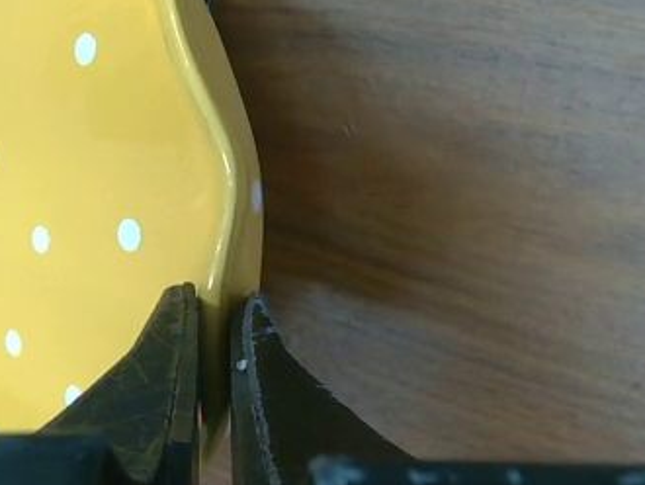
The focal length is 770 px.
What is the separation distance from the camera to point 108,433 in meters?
0.080

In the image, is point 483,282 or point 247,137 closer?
point 247,137

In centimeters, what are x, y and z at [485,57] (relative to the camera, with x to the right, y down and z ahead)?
(4.4, -5.1, 21.7)

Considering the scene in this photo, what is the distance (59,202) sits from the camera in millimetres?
173

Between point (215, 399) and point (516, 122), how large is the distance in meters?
0.129

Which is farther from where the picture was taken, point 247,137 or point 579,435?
point 579,435

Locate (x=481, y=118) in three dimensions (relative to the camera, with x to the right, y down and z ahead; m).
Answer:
(0.044, -0.035, 0.220)

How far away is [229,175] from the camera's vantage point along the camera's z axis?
0.457 feet

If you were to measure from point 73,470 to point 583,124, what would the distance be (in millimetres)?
202

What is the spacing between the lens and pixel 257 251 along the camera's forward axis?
14.8cm

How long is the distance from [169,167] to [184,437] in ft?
0.282

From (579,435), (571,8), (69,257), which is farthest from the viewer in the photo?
(579,435)

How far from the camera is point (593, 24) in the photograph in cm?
21.0

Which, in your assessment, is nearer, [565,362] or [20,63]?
[20,63]

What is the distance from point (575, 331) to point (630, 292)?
0.059 ft

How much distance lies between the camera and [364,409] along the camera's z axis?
0.244 m

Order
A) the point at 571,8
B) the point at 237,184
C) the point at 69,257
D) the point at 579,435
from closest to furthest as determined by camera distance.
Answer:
the point at 237,184 < the point at 69,257 < the point at 571,8 < the point at 579,435

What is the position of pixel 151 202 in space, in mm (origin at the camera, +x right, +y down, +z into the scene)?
(-36, -8, 160)

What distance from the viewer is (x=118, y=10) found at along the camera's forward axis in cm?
16.0

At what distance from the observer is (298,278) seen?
9.45 inches

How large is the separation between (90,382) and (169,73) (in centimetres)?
7.3

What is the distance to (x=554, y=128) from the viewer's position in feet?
0.713
